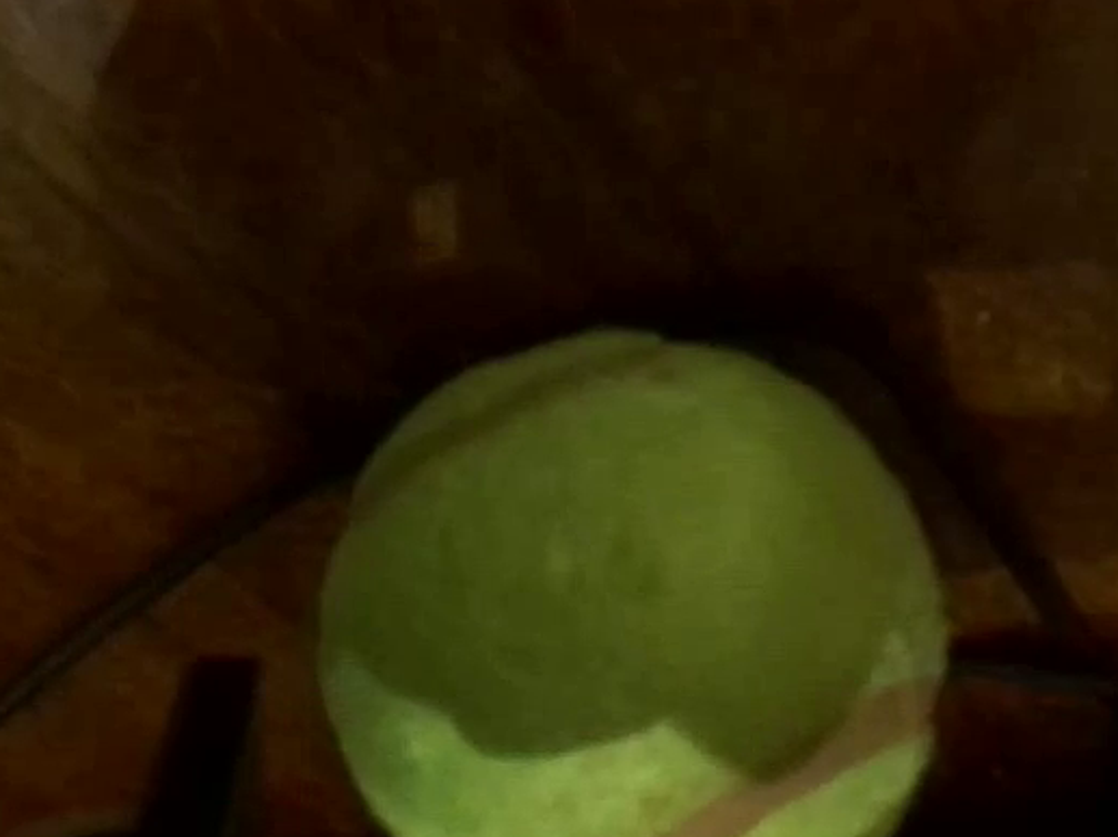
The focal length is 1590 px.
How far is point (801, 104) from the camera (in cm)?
16.3
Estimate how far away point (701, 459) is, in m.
0.144
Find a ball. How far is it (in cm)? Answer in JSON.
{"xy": [630, 628], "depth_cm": 14.0}
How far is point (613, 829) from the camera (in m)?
0.143
